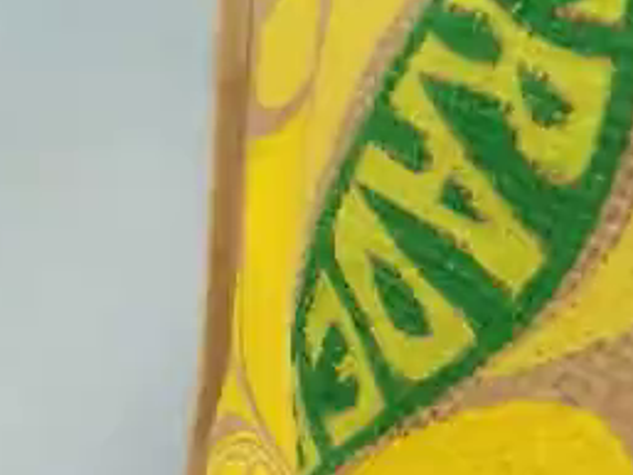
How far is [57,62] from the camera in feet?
3.561

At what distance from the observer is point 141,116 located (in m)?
1.050

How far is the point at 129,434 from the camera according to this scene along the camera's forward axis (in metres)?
1.063

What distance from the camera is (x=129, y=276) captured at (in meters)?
1.059

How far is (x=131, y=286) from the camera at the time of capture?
41.66 inches

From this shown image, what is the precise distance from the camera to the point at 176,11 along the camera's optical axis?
3.391 feet

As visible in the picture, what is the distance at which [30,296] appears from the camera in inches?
43.58

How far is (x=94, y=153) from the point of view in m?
1.071

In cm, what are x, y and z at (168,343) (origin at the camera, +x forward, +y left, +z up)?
(104.2, 25.8, -19.0)

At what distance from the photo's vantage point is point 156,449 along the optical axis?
1051 millimetres

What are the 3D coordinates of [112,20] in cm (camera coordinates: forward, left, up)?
(106.1, 31.7, 32.7)
